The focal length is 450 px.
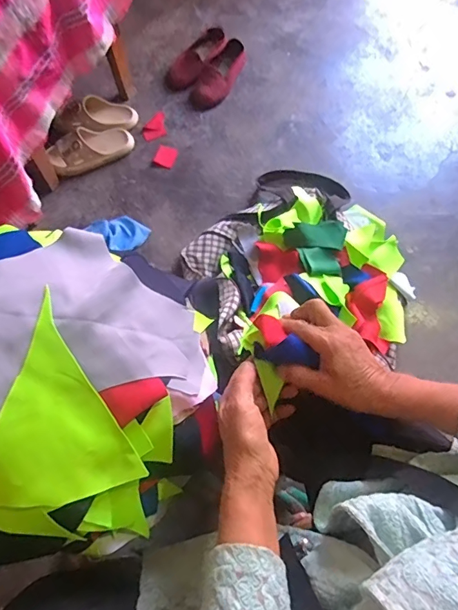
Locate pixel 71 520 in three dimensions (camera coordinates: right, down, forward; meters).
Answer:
(-0.147, 0.201, 0.417)

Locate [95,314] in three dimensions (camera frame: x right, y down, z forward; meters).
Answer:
(-0.132, 0.009, 0.439)

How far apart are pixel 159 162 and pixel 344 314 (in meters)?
0.606

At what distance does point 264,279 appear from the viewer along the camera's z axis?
0.955m

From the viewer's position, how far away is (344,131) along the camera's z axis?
3.931ft

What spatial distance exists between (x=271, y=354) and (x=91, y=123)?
925 millimetres

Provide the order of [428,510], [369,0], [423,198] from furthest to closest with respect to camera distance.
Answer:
[369,0] → [423,198] → [428,510]

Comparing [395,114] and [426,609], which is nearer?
[426,609]

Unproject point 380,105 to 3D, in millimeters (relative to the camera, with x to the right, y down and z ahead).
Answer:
(416, -549, 1229)

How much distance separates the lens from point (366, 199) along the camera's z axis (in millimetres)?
1107

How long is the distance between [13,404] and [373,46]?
4.612ft

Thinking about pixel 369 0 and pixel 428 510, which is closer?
pixel 428 510

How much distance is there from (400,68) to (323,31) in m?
0.257

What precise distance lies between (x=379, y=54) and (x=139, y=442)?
1343 mm

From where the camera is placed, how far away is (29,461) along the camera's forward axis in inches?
15.79

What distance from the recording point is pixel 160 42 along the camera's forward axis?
4.262 feet

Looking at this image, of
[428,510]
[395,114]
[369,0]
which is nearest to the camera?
[428,510]

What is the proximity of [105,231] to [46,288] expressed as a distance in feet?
2.011

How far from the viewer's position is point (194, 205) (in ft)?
3.550

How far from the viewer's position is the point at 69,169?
108.7 cm

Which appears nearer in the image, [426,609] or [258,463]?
[426,609]

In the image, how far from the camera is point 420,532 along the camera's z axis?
35.8cm

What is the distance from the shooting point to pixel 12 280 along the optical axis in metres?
0.458
